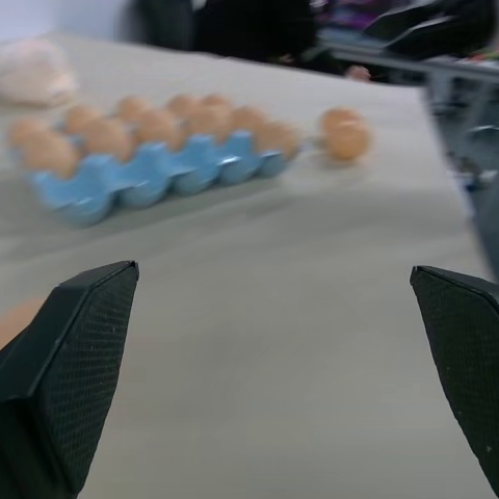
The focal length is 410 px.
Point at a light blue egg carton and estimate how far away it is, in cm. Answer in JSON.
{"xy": [104, 184], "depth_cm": 29.5}
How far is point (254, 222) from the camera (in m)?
0.328
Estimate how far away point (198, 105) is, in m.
0.375
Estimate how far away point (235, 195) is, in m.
0.361
